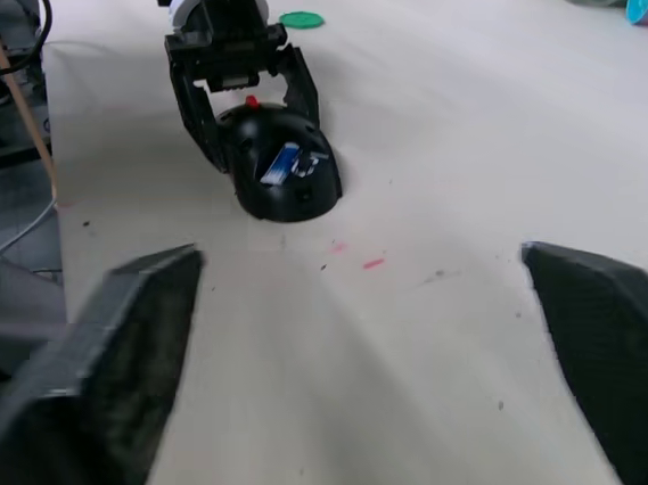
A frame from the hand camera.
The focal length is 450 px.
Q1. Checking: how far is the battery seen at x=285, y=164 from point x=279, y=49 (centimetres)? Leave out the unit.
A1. 10.8

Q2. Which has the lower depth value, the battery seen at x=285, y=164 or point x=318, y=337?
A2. point x=318, y=337

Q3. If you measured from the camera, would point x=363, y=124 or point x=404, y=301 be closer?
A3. point x=404, y=301

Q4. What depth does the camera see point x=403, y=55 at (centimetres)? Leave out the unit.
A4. 45.6

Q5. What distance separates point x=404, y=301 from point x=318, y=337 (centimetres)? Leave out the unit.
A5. 4.7

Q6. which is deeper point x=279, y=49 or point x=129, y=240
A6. point x=279, y=49

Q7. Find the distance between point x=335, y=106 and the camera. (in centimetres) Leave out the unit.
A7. 36.4

